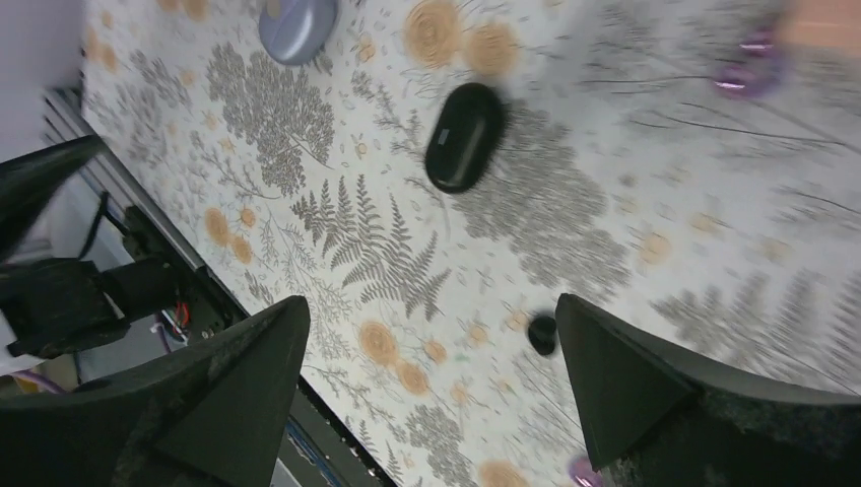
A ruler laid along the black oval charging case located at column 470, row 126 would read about 0.064 meters.
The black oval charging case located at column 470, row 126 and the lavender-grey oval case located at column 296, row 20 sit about 0.142 meters from each other.
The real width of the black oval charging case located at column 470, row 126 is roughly 0.036 meters.
